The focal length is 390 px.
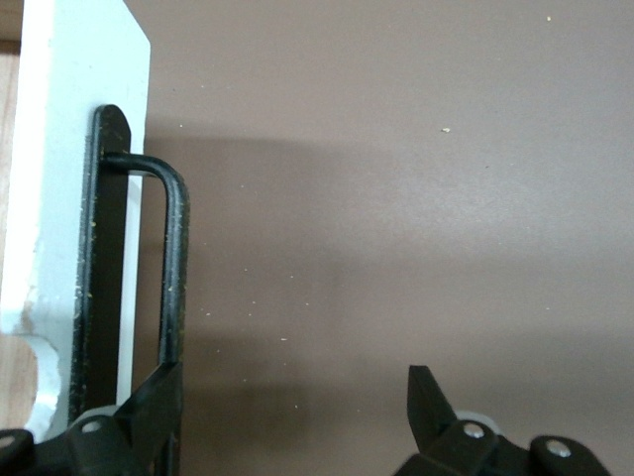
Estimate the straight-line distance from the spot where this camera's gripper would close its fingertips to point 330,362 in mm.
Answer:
142

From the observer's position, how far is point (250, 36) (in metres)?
0.319

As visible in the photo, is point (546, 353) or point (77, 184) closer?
point (77, 184)

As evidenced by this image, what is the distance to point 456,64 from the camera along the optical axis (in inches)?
12.69

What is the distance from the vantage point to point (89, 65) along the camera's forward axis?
0.505ft

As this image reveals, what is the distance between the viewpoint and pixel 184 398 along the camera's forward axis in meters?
0.296

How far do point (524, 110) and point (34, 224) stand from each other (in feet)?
1.139

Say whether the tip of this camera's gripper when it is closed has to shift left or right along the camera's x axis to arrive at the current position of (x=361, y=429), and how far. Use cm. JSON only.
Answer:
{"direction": "right", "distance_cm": 4.2}

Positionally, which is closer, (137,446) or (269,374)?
(137,446)

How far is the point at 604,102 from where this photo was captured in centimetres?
32.4

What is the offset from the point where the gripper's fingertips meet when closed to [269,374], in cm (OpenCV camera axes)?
(-2.9, 4.1, 13.5)

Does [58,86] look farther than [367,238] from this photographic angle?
No

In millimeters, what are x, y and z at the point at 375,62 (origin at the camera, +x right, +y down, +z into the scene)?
(47, -150, 320)

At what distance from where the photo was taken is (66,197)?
0.455 ft

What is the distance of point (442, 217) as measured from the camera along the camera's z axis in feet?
1.025

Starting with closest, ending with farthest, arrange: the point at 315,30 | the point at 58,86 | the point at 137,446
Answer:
the point at 137,446, the point at 58,86, the point at 315,30

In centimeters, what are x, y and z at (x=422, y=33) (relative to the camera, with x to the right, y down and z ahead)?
(8.7, -17.7, 32.4)

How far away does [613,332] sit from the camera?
31.0 cm

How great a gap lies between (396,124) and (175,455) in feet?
0.899

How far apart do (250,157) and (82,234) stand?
183 millimetres

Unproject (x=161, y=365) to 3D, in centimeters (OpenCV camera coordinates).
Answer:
(-5.9, 4.6, 14.3)

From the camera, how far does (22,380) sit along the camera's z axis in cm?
19.7

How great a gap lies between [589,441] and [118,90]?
0.402 meters

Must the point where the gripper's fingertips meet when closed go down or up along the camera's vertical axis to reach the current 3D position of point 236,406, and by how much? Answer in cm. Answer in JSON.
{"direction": "down", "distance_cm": 6.5}

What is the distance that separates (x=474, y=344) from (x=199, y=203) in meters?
0.247

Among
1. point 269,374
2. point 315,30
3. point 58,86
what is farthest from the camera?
point 315,30

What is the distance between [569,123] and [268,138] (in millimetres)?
253
